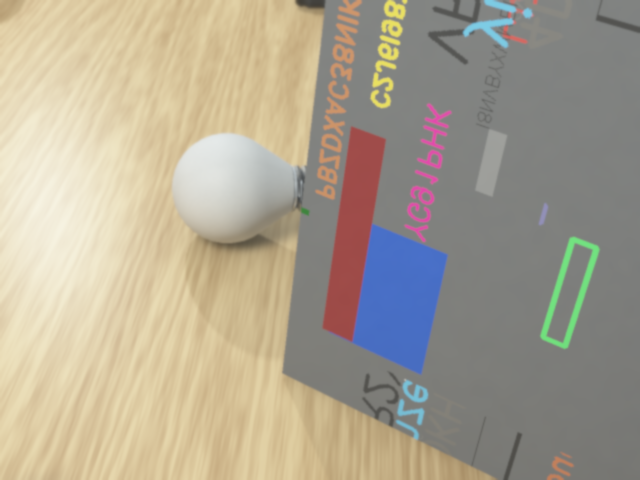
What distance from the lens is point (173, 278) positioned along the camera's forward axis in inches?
10.74

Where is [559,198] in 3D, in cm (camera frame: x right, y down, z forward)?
(4.5, -0.8, 18.4)

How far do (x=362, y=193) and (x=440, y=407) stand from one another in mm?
53

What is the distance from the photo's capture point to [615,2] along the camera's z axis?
0.163 meters

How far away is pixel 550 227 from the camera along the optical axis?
18.7 cm

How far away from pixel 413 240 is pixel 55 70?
215 mm

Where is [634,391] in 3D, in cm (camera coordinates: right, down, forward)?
(6.2, 3.0, 19.4)

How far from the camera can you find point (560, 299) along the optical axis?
19.3 cm

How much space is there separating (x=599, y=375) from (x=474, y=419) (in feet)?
0.109

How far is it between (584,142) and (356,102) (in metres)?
0.046

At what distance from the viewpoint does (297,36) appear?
0.425 metres

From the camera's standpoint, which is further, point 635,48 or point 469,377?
point 469,377

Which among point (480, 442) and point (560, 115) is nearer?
point (560, 115)

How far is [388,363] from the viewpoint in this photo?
8.83 inches

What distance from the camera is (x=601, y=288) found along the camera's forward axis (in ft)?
0.615

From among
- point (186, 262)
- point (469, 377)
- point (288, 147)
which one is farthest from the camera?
point (288, 147)

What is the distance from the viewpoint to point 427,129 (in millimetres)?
192

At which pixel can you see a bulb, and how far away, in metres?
[234, 188], 0.270 metres
